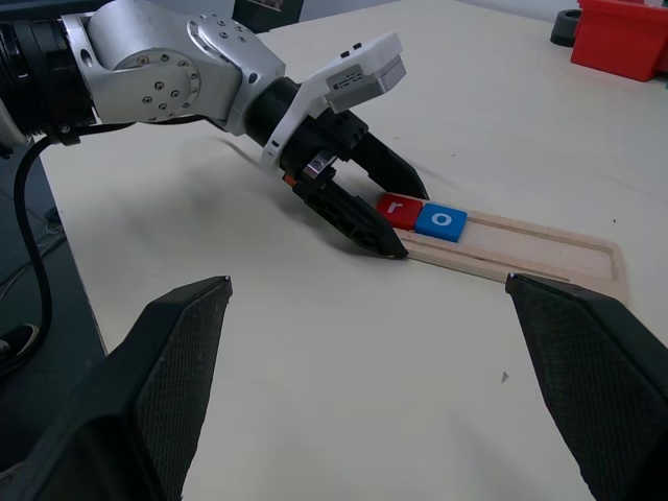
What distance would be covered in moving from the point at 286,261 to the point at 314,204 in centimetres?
4.3

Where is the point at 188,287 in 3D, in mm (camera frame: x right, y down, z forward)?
(-33, 9, 95)

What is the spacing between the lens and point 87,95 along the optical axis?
0.756 ft

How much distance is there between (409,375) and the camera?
0.210 meters

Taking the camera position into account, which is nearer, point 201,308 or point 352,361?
point 201,308

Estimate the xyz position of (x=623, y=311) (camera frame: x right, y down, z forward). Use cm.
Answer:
(5.2, 1.1, 7.2)

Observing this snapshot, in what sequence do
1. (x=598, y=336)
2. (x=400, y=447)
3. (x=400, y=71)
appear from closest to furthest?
(x=598, y=336) → (x=400, y=447) → (x=400, y=71)

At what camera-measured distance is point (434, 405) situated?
0.197 meters

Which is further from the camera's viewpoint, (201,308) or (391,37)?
(391,37)

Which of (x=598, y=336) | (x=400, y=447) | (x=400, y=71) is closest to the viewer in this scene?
(x=598, y=336)

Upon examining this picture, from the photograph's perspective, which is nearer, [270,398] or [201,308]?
[201,308]

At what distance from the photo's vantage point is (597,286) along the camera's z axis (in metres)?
0.247

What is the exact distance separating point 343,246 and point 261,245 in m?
0.057

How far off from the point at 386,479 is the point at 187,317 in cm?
14.0

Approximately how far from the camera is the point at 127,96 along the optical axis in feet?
0.772

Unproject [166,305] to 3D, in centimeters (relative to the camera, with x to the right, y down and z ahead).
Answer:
(-3.0, 1.0, 7.6)

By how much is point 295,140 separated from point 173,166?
160mm

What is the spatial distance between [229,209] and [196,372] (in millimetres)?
253

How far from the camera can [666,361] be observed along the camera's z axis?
61mm

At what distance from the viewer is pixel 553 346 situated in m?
0.084

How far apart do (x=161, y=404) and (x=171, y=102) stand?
0.755 feet

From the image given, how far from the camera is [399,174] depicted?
1.001 ft

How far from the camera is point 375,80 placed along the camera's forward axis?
0.751ft
